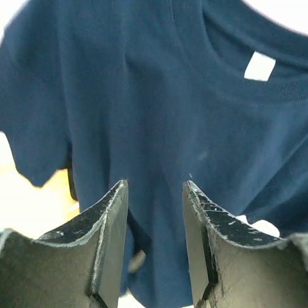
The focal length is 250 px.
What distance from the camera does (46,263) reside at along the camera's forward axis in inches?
1.82

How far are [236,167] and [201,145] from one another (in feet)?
0.150

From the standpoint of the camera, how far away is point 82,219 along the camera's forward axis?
88mm

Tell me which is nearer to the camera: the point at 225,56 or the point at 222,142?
the point at 225,56

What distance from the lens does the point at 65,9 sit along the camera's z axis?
22.5 cm

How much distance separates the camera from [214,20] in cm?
22.3

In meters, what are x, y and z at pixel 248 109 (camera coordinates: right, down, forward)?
(0.093, -0.043, 0.246)

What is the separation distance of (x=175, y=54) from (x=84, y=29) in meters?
0.088

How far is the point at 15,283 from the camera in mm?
37

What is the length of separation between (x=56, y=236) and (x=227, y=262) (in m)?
0.045

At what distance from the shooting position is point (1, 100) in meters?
0.283

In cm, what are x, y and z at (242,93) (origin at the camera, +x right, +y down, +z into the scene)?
(8.6, -5.8, 24.2)

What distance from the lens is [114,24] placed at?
223 mm

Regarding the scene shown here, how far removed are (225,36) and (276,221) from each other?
0.259 m

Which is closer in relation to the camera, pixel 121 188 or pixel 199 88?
pixel 121 188

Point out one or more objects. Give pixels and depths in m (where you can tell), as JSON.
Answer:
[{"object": "t-shirt", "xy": [158, 128]}, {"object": "white label", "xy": [260, 66], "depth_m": 0.235}]

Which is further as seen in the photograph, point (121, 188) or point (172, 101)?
point (172, 101)

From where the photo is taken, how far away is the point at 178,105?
0.824 ft
